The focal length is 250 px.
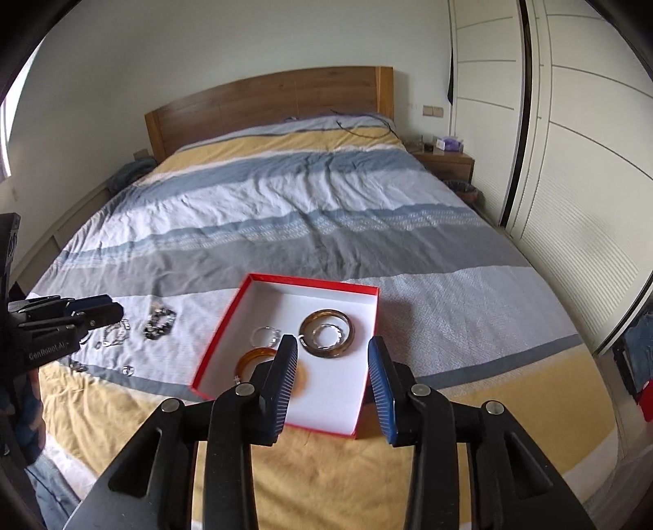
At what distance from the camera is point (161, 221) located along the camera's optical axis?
67.7 centimetres

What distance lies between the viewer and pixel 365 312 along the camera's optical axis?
0.362 metres

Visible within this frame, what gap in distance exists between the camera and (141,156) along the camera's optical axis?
4.885 ft

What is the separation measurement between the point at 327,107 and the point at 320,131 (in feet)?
1.239

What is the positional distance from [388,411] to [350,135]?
138.8 centimetres

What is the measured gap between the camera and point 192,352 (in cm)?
32.8

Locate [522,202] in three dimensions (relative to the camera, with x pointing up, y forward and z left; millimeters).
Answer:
(401, 1003, -1001)

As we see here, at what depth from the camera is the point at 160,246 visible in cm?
55.6

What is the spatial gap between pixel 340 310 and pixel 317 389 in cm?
12.4

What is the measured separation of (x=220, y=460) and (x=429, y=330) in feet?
1.060

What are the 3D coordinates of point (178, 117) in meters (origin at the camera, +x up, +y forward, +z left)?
(1.183, 1.314, 1.130)

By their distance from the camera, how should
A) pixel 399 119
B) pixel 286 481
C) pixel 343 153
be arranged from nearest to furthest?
pixel 286 481
pixel 343 153
pixel 399 119

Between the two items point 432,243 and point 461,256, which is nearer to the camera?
point 461,256

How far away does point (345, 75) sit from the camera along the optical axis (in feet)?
4.137

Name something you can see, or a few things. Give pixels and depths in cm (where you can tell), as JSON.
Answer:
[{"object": "red box", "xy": [220, 332], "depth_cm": 31.8}, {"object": "thin silver ring", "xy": [265, 336]}, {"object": "dark brown bangle", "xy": [327, 333]}]

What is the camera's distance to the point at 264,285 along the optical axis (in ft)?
1.291

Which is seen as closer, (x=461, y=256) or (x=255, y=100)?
(x=461, y=256)

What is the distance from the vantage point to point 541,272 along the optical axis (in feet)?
3.010
